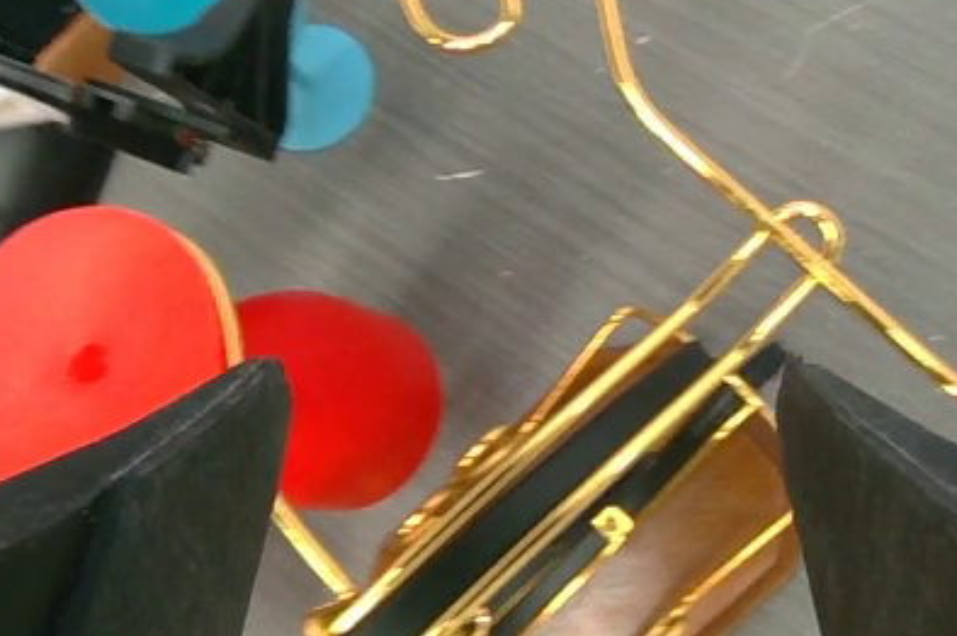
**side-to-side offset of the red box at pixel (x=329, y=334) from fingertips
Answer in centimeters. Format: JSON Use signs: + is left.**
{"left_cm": null}

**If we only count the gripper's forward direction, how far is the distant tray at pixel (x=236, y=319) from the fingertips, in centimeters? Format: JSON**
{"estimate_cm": null}

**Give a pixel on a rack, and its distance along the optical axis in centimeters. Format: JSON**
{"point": [581, 501], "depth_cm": 19.8}

